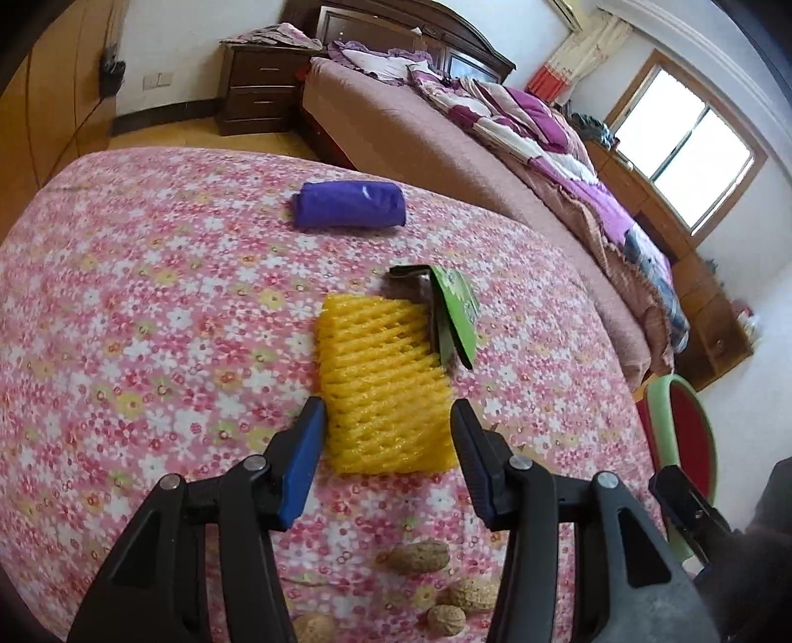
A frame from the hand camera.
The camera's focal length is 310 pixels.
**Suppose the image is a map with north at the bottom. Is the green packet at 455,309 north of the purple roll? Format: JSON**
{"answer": "yes"}

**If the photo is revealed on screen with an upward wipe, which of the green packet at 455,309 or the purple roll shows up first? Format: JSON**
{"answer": "the green packet"}

